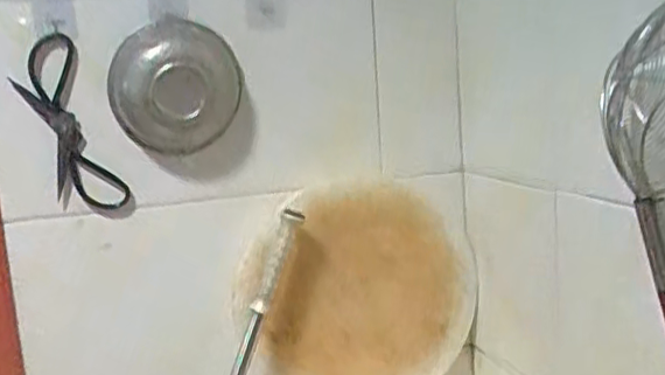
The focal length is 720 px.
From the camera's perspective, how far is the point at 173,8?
919 mm

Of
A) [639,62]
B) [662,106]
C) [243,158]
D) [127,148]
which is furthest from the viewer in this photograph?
[243,158]

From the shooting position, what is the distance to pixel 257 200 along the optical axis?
1.024 meters

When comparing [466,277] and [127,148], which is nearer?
[127,148]

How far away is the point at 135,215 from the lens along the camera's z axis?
1007 millimetres

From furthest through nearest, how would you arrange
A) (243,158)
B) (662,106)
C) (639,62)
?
(243,158) > (639,62) > (662,106)

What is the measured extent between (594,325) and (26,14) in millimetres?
901

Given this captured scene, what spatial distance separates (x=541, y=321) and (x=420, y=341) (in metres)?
0.203

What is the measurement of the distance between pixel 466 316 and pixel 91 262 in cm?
58.5

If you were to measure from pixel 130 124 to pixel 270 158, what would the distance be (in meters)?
0.271

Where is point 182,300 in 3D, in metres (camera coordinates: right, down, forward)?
(-0.225, 0.170, 1.071)

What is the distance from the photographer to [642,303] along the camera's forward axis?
966 millimetres

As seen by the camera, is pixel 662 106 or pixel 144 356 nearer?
pixel 662 106

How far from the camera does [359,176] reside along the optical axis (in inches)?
43.45

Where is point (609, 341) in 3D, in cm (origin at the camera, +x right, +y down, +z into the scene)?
(40.3, 22.4, 106.1)

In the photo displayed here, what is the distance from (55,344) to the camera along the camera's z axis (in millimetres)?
1100

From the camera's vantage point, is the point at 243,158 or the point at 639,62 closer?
the point at 639,62

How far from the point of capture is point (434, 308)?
1.127m

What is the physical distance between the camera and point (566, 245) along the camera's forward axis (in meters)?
1.060

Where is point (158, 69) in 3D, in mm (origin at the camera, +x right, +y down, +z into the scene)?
(-221, -149, 912)

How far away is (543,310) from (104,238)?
691mm

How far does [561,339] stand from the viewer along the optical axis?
1.148 metres

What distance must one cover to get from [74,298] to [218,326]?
228mm
